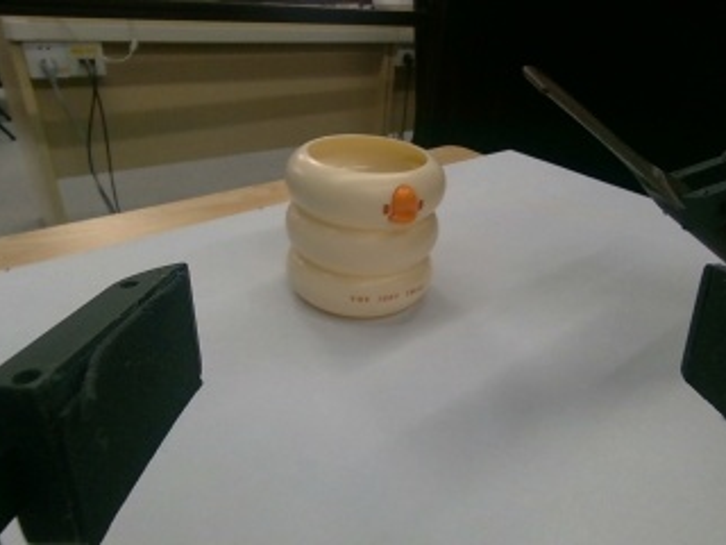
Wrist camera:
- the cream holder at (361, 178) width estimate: 97 mm.
